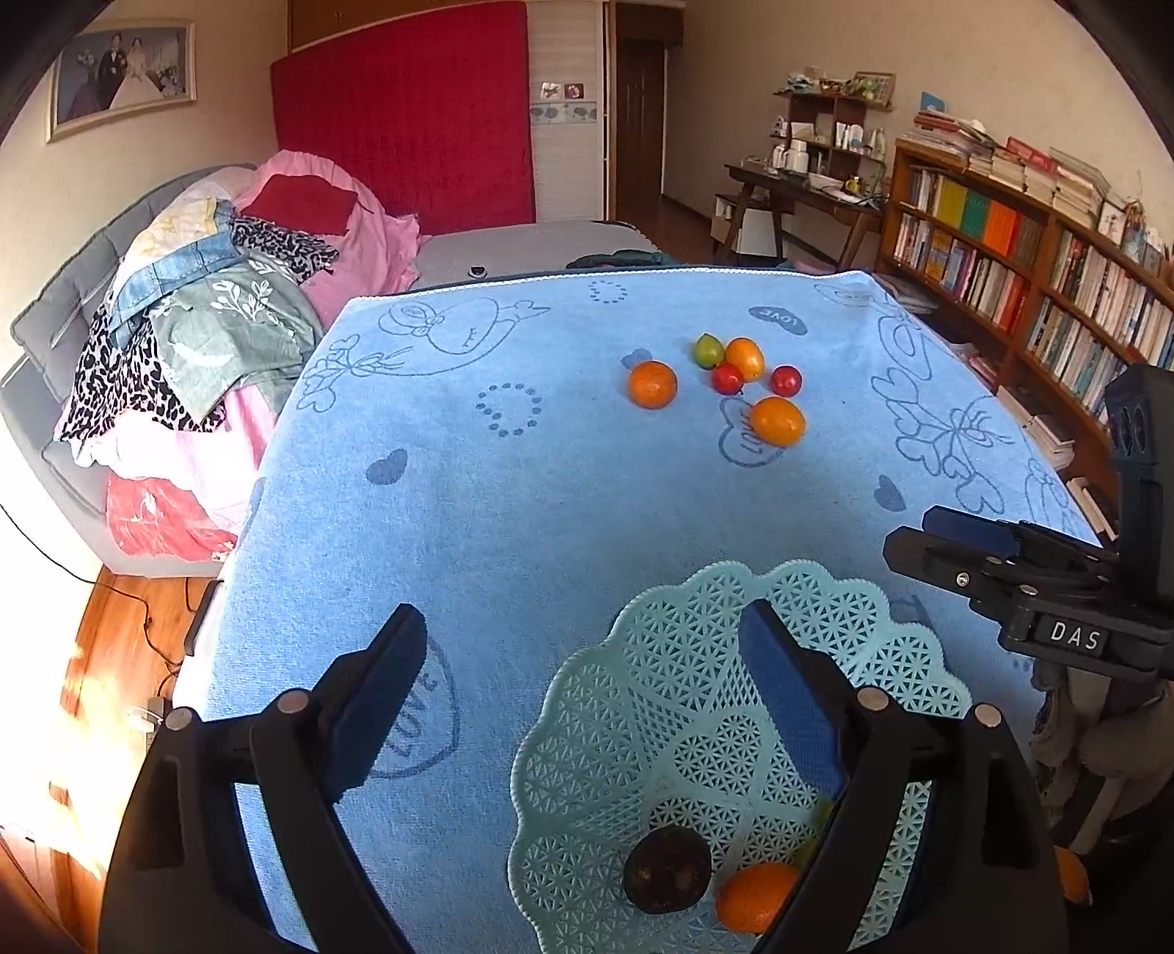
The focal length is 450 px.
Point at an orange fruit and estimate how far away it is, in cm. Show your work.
Location: (650, 382)
Edges: (652, 360), (652, 409)
Size in the image = 409 − 360 = 49 px
Actual size ≈ 3.9 cm
Distance = focal length × actual size / size in the image = 450 × 3.9 / 49 = 35.8 cm
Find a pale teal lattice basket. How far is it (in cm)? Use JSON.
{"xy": [654, 730], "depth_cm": 18.6}
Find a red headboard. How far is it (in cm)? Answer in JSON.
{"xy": [434, 137], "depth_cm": 217.0}
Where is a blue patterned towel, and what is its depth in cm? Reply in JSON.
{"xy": [462, 459], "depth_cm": 31.2}
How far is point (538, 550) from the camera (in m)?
0.262
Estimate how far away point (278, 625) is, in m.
0.216
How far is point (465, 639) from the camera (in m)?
0.222
